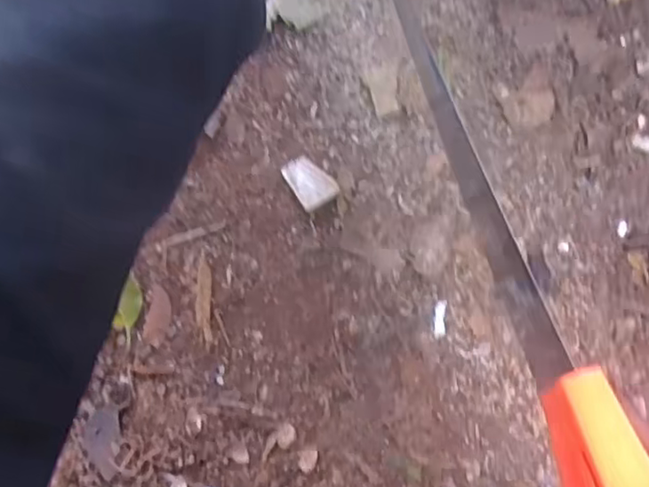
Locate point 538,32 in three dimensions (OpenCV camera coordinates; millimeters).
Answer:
(146, -144, 430)

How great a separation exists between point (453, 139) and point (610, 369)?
185mm

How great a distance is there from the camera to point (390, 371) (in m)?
0.42

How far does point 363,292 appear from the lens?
42.5 cm

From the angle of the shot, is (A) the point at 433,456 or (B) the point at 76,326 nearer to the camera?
(B) the point at 76,326

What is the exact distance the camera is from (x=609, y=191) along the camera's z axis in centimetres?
42.7

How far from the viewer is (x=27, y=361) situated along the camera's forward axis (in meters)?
0.16

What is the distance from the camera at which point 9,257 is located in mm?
148

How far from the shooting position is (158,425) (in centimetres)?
42.3

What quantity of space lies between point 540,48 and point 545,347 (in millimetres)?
202

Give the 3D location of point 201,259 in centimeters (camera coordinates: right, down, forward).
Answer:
(-8.4, 1.1, 43.1)

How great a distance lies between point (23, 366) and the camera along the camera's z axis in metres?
0.16

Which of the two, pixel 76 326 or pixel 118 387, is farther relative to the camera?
pixel 118 387

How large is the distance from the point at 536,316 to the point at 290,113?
0.712 feet

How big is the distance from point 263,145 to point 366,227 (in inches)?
3.59

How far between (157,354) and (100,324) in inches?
9.81

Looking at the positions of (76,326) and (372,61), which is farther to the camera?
(372,61)

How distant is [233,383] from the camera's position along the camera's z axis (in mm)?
424

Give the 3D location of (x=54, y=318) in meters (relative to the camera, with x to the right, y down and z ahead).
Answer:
(-0.070, 0.020, 0.164)

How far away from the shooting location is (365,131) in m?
0.43

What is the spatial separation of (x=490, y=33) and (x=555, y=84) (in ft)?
0.19
